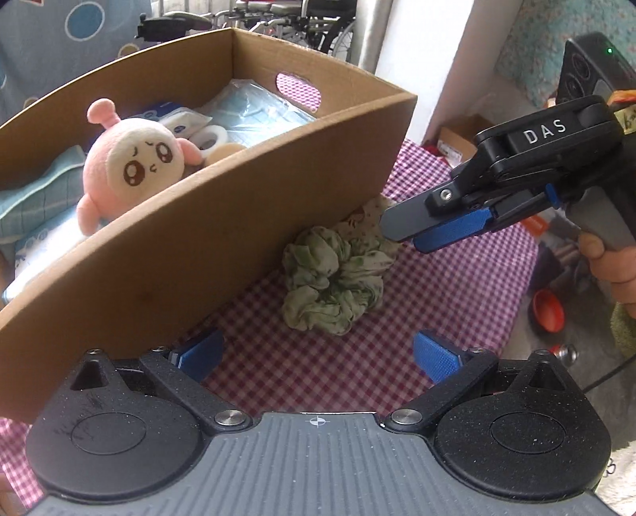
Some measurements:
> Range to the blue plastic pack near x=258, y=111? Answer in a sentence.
The camera sees the blue plastic pack near x=258, y=111 at a depth of 305 millimetres.
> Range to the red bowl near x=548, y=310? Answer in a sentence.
The camera sees the red bowl near x=548, y=310 at a depth of 743 millimetres.
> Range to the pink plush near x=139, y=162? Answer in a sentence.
The camera sees the pink plush near x=139, y=162 at a depth of 182 millimetres.
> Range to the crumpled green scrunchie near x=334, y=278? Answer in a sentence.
The camera sees the crumpled green scrunchie near x=334, y=278 at a depth of 206 millimetres.
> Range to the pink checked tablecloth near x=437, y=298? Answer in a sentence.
The camera sees the pink checked tablecloth near x=437, y=298 at a depth of 233 millimetres.
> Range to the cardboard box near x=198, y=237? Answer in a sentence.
The camera sees the cardboard box near x=198, y=237 at a depth of 134 millimetres.
